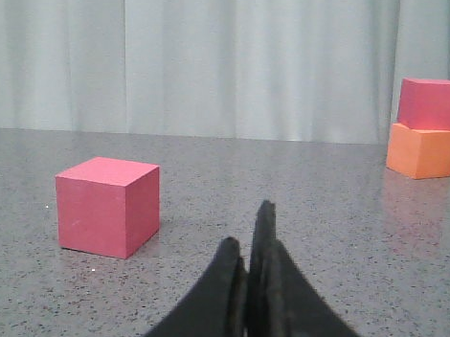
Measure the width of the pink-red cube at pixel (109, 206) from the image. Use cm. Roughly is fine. 8
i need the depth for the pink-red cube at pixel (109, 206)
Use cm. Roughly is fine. 36
